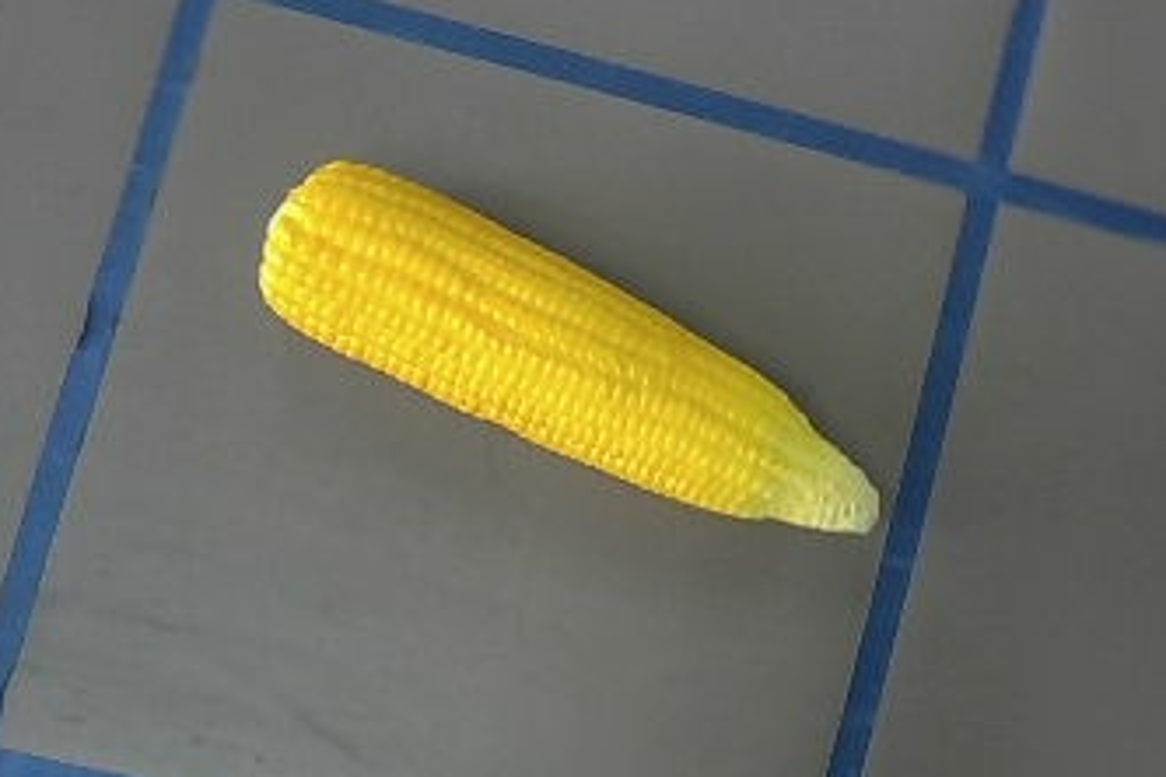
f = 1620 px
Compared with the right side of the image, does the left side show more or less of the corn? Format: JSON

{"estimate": "more"}

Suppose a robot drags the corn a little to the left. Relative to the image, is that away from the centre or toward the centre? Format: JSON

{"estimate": "away from the centre"}

